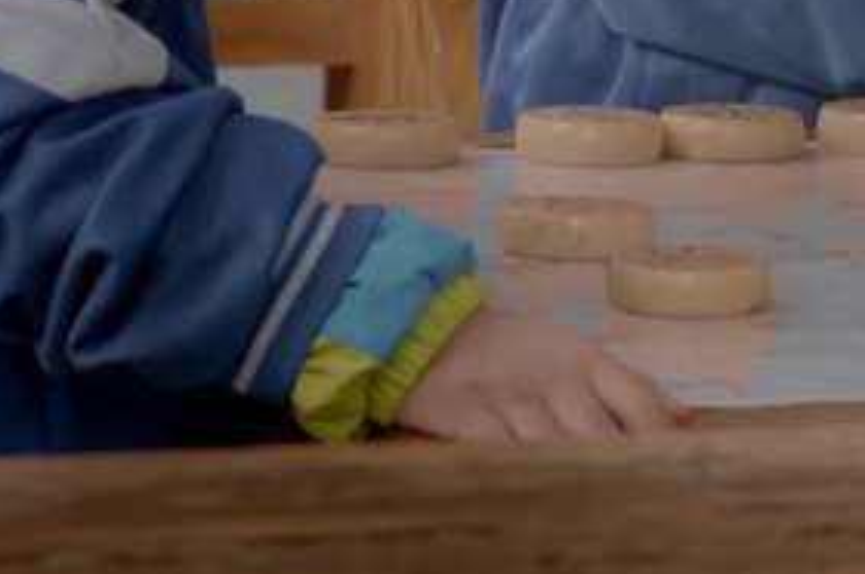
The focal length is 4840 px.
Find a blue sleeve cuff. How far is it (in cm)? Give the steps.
Position in the image: (304, 294)
Endpoints: (254, 396), (347, 208)
Span in pixels = √((347 - 254)² + (396 - 208)²) = 210 px
Actual span ≈ 8.1 cm
Distance = focal length · actual span / span in pixels = 4840 · 8.1 / 210 = 186.7 cm
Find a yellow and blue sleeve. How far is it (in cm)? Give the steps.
Position in the image: (384, 328)
Endpoints: (316, 436), (446, 232)
Span in pixels = √((446 - 316)² + (436 - 232)²) = 242 px
Actual span ≈ 9.3 cm
Distance = focal length · actual span / span in pixels = 4840 · 9.3 / 242 = 186.0 cm
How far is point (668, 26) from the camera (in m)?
2.61
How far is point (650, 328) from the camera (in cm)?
200.8
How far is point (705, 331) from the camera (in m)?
2.00
